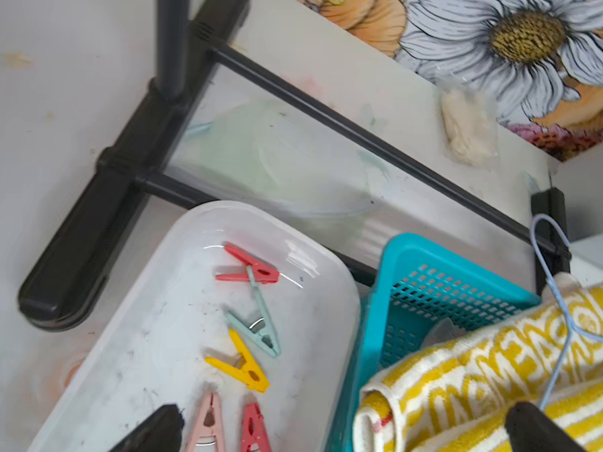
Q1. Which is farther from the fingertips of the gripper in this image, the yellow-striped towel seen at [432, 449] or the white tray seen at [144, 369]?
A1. The white tray.

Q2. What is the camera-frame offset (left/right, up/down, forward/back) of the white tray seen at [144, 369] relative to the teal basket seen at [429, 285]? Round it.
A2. Left by 23cm, then down by 5cm, then back by 7cm.

